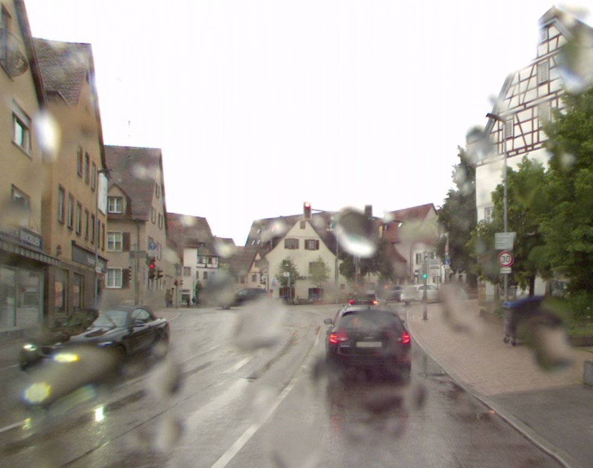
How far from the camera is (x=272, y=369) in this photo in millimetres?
11810

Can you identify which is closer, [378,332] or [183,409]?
[183,409]

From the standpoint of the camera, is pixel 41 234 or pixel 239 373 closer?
pixel 239 373

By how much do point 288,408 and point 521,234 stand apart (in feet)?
61.3

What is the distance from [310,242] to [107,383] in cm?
6122

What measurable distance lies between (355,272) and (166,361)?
41.9 meters

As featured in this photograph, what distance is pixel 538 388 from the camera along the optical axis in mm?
7841

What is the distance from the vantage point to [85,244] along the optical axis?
30755mm

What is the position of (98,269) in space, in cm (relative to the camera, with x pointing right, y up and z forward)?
(-1039, -217, 3159)

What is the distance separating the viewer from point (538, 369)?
9.90 m

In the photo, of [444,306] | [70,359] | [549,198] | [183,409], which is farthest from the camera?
[444,306]

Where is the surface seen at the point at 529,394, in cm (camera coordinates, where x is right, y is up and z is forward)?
(366, -247, 746)

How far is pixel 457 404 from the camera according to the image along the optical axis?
7.33 meters

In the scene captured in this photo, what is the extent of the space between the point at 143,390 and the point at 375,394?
408 centimetres

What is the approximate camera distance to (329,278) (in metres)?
67.8

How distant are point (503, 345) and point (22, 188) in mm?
17195

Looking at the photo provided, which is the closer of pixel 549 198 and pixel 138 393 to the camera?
pixel 138 393

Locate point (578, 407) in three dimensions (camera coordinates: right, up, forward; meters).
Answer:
(3.83, -2.31, 6.32)

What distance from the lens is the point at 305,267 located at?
222 feet

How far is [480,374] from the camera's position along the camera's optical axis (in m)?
9.96

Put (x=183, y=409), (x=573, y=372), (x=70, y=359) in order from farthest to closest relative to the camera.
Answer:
(x=70, y=359)
(x=573, y=372)
(x=183, y=409)

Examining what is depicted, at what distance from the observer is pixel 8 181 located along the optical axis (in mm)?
19369

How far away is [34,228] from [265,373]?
1440 centimetres
